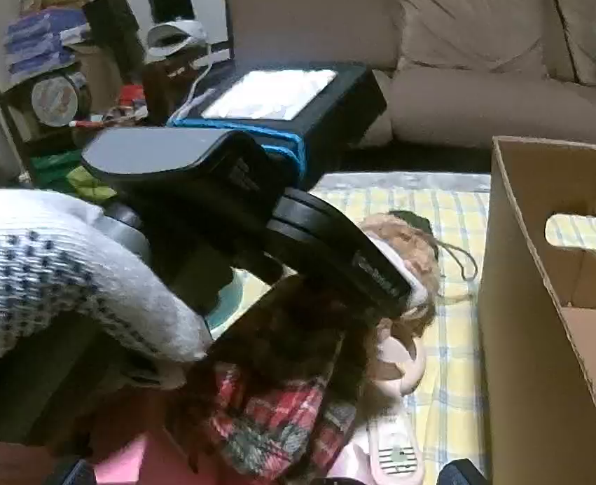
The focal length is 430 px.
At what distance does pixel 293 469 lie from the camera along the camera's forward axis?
18.7 centimetres

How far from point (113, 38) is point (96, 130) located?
56.3cm

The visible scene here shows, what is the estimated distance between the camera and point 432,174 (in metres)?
0.58

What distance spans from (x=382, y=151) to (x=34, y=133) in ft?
4.67

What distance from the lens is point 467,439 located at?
0.24 metres

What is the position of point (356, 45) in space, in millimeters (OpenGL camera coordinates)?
(210, 698, -1395)

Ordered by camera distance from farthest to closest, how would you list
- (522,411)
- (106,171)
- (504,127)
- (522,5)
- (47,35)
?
1. (47,35)
2. (522,5)
3. (504,127)
4. (522,411)
5. (106,171)

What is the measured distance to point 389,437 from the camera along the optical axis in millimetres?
232

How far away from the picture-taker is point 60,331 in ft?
0.37

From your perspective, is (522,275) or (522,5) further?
(522,5)

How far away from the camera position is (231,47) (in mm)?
1531

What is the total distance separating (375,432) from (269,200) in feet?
0.57

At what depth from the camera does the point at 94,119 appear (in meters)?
1.33

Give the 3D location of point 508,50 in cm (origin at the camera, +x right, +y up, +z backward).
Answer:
(68.6, 66.5, -121.1)

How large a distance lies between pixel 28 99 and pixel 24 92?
0.04 metres

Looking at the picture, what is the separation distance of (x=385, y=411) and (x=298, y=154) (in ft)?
0.59

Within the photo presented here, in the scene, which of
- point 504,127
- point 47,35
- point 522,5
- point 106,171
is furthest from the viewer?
point 47,35

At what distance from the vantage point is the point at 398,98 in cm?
103.2

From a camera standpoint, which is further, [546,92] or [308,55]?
[308,55]

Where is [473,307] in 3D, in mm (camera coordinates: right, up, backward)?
(151, -50, -345)

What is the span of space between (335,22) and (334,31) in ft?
0.13

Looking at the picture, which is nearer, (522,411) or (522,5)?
(522,411)

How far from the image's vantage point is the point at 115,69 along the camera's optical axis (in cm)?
163.4
